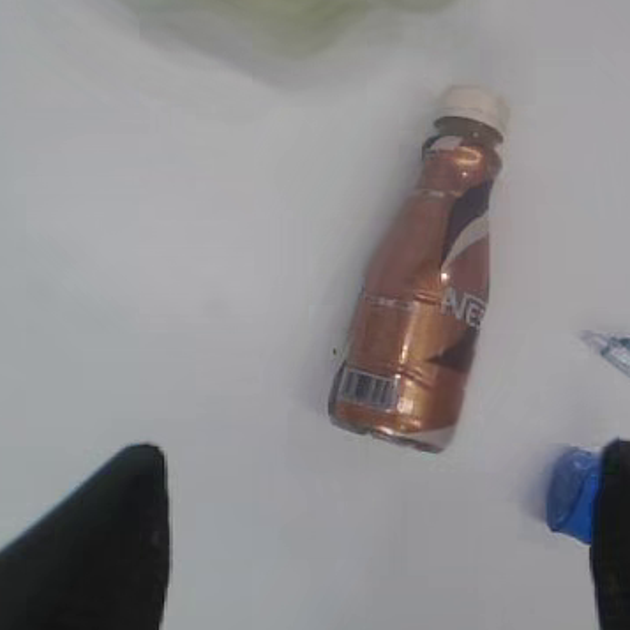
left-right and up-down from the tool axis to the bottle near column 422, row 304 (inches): right by 0.8; down by 2.7
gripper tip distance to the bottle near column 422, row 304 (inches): 9.6
